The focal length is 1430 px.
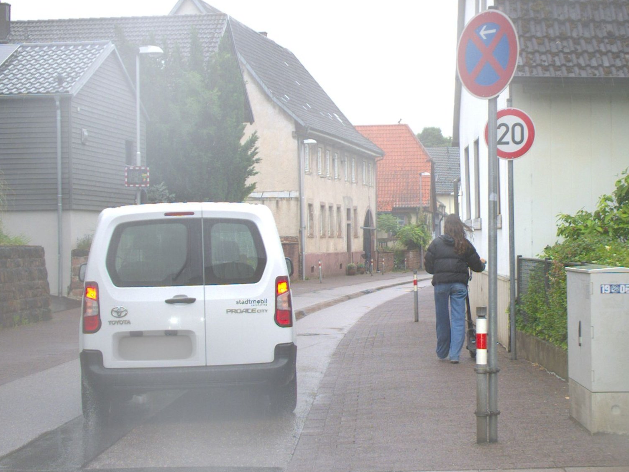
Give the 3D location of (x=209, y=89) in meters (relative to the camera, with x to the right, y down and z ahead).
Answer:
(-3.20, -4.41, 43.58)

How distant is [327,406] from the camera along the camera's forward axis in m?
12.2

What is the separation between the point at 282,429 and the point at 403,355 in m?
7.59

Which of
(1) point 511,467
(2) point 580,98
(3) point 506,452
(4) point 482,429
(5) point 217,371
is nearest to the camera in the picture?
(1) point 511,467

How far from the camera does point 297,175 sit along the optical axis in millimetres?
65319

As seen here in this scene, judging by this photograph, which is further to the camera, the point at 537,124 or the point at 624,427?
the point at 537,124

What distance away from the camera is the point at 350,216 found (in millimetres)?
74466

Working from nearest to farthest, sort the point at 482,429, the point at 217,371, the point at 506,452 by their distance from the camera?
the point at 506,452 → the point at 482,429 → the point at 217,371

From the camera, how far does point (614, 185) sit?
1749 cm

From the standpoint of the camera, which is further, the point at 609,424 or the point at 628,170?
the point at 628,170

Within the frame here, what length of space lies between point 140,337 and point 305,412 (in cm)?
141

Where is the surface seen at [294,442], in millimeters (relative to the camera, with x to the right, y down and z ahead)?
(-137, 1392, 9726)

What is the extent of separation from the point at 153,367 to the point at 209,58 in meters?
34.8

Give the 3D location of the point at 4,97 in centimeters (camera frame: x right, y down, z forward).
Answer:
(-766, -340, 3546)

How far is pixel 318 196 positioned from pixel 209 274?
55.2 metres

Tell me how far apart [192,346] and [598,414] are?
3242mm

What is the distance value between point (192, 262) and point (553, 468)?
3.94m

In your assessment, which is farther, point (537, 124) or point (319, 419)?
point (537, 124)

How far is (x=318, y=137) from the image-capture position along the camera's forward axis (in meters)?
65.7

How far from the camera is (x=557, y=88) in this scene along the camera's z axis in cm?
1716

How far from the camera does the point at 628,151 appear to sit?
17.5 meters

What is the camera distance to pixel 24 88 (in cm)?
3576

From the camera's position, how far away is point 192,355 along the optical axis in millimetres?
11179
